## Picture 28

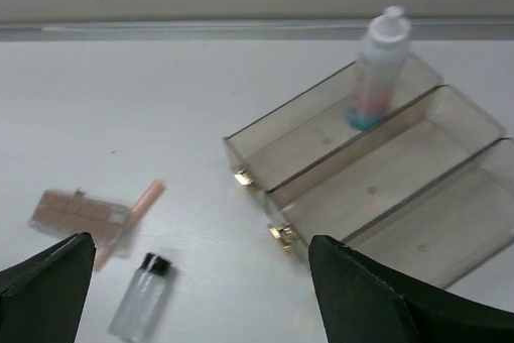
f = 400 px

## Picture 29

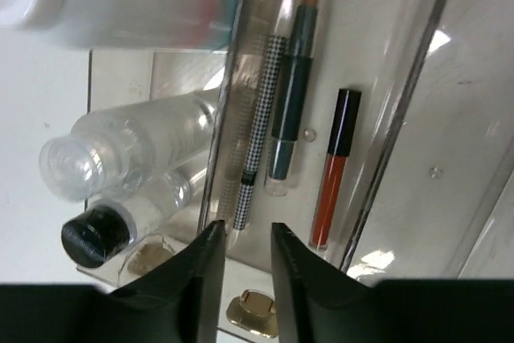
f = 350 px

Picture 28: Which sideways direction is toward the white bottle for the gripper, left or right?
Right
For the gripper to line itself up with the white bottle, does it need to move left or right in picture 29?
Left
